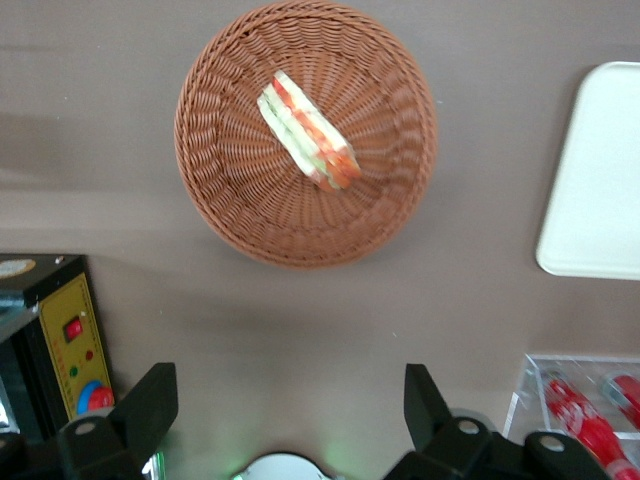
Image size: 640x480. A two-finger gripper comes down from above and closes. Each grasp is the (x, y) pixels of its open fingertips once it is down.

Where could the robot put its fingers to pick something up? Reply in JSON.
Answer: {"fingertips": [[287, 168], [330, 106]]}

